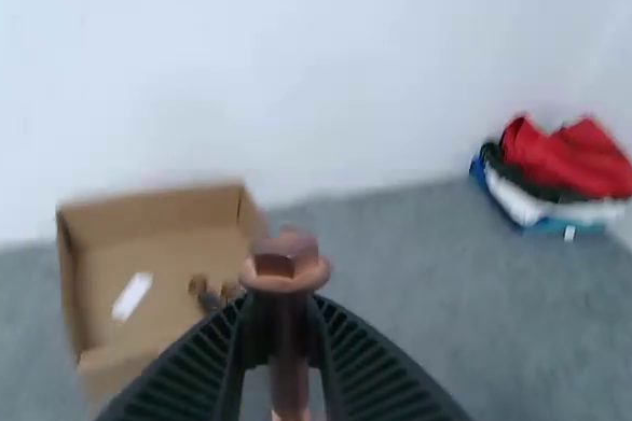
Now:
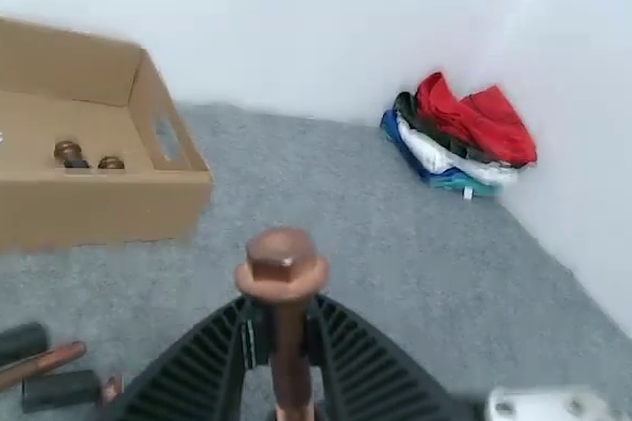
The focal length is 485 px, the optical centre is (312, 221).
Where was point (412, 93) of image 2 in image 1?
[496, 142]
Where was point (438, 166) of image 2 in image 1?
[529, 217]
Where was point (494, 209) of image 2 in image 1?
[602, 246]
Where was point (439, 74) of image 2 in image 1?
[522, 119]
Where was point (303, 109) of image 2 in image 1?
[389, 180]
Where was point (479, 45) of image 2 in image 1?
[563, 81]
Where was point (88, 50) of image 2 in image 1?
[202, 195]
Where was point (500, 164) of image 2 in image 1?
[602, 200]
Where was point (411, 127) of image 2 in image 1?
[499, 175]
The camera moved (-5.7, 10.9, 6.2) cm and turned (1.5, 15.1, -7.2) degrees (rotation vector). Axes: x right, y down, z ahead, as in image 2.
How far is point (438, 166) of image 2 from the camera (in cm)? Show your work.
Match in image 1: (529, 217)
Lens distortion: small
Corrected for the turn = (529, 217) rotated by (-1.5, -15.1, 7.2) degrees = (387, 247)
Disparity in y = 247 − 166 = 81 px
Pixels from centre = 247 − 221 = 26 px
Depth = (focal length × move down − pixels from centre × move ahead) / disparity = (485 × 10.9 − 26 × 6.2) / 81 = (5286.5 − 161.2) / 81 = 5125.3 / 81 = 63.3 cm
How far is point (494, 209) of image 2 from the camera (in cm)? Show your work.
Match in image 1: (602, 246)
Lens distortion: small
Corrected for the turn = (602, 246) rotated by (-1.5, -15.1, 7.2) degrees = (444, 280)
Disparity in y = 280 − 209 = 71 px
Pixels from centre = 280 − 221 = 59 px
Depth = (focal length × move down − pixels from centre × move ahead) / disparity = (485 × 10.9 − 59 × 6.2) / 71 = (5286.5 − 365.8) / 71 = 4920.7 / 71 = 69.3 cm
